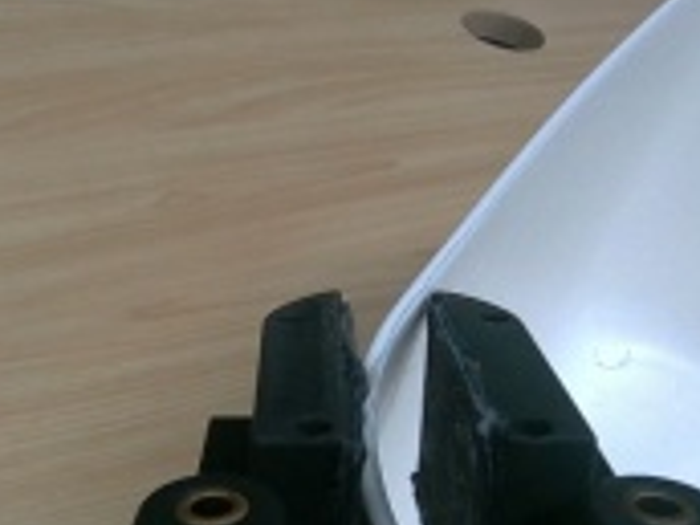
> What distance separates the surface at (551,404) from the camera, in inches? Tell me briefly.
Relative to the camera, the surface at (551,404) sits at a depth of 3.3 inches.
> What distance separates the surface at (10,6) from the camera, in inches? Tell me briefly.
Relative to the camera, the surface at (10,6) sits at a depth of 17.6 inches.
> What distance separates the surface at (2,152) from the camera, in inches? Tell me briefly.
Relative to the camera, the surface at (2,152) sits at a depth of 13.9 inches.
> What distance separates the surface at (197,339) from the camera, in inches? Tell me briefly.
Relative to the camera, the surface at (197,339) sits at a depth of 11.6 inches.
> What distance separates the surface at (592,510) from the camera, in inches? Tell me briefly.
Relative to the camera, the surface at (592,510) sits at a depth of 2.9 inches.
